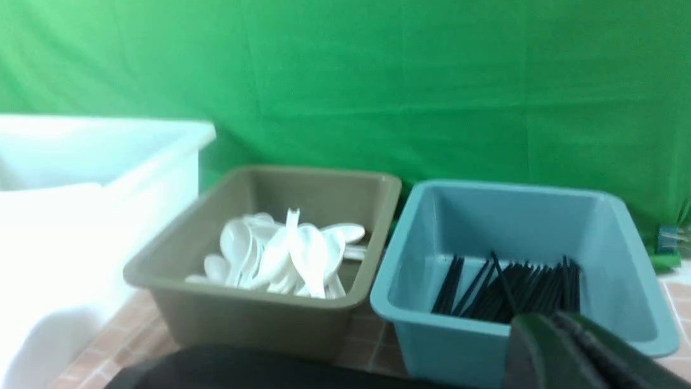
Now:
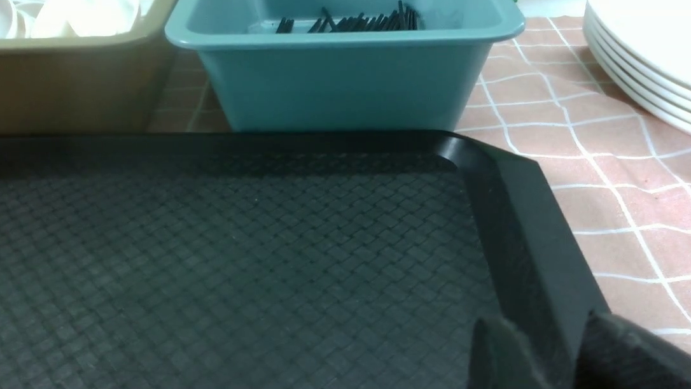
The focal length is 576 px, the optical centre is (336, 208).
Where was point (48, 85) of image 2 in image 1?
[277, 323]
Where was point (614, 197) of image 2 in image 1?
out of view
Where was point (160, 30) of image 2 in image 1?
[366, 296]
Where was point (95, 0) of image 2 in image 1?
[312, 243]
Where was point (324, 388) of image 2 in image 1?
out of view
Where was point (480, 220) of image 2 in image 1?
out of view
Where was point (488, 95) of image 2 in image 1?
hidden
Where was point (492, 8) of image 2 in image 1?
[647, 311]
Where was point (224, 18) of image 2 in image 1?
[411, 270]
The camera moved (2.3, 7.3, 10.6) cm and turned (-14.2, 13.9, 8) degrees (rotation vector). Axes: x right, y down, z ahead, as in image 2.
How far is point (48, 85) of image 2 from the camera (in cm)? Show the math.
Same point in image 1: (277, 323)
Lens distortion: small
Corrected for the turn = (277, 323) rotated by (14.2, -13.9, -8) degrees = (139, 198)
Disparity in y = 198 - 85 = 113 px
Pixels from centre = 198 - 208 = -10 px
Depth = (focal length · move down - pixels from centre · move ahead) / disparity = (576 · 7.3 - (-10) · 10.6) / 113 = (4204.8 - (-106)) / 113 = 4310.8 / 113 = 38.1 cm
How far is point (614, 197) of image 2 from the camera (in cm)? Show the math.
Same point in image 1: out of view, so can't triangulate
Depth ≈ 37.3 cm
